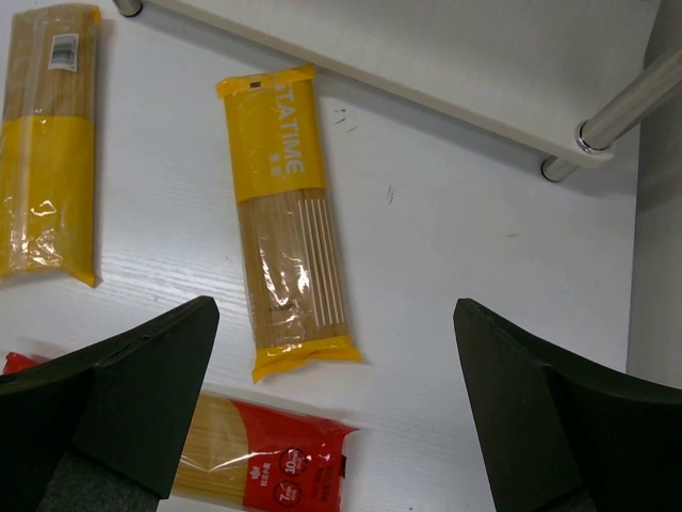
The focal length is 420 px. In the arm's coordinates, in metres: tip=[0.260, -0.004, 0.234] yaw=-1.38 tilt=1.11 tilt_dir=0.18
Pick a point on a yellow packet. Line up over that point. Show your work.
Yellow packet: pixel (299, 314)
Spot straight below the gripper: (341, 333)
Error right in the image ≈ -0.034 m
Error up in the image ≈ 0.016 m
Image right, in the arm's axes = (cos(yaw), sin(yaw)) = (cos(-1.38), sin(-1.38)) = (0.190, -0.982)
Image up, in the arm's axes = (-sin(yaw), cos(yaw)) = (0.982, 0.190)
Move = error right × image right + error up × image up = -0.034 × (0.190, -0.982) + 0.016 × (0.982, 0.190) = (0.009, 0.036) m
Target = tip + move = (0.260, -0.004) + (0.009, 0.036) = (0.269, 0.032) m
Length of the move = √(0.009² + 0.036²) = 0.037 m
Lined up to begin with (within 0.02 m)? 0.037 ≥ 0.02, so no
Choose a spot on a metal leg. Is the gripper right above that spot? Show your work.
Metal leg: pixel (656, 84)
Spot straight below the gripper: (341, 333)
Error right in the image ≈ 0.200 m
Error up in the image ≈ 0.148 m
Image right, in the arm's axes = (cos(yaw), sin(yaw)) = (cos(-1.38), sin(-1.38)) = (0.190, -0.982)
Image up, in the arm's axes = (-sin(yaw), cos(yaw)) = (0.982, 0.190)
Move = error right × image right + error up × image up = 0.200 × (0.190, -0.982) + 0.148 × (0.982, 0.190) = (0.183, -0.168) m
Target = tip + move = (0.260, -0.004) + (0.183, -0.168) = (0.443, -0.172) m
Length of the move = √(0.183² + (-0.168)²) = 0.248 m
Lined up (within 0.02 m)? 0.248 ≥ 0.02, so no
